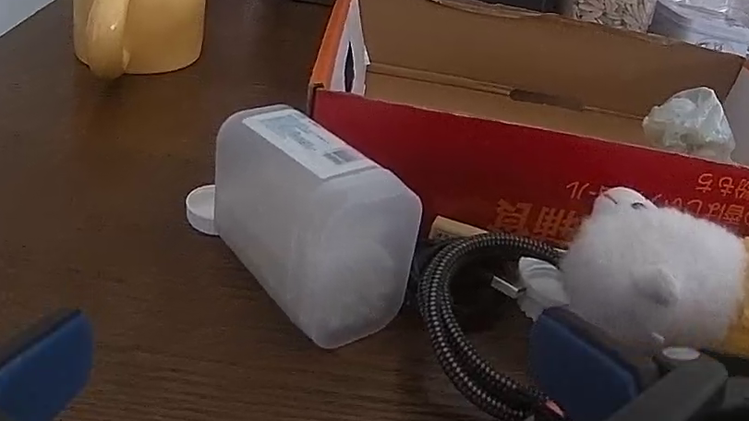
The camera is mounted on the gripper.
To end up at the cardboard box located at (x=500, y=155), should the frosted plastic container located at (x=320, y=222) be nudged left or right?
Right

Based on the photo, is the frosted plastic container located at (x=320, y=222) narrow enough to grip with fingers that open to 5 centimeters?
No

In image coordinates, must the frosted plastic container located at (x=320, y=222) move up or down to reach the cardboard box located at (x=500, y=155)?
Up

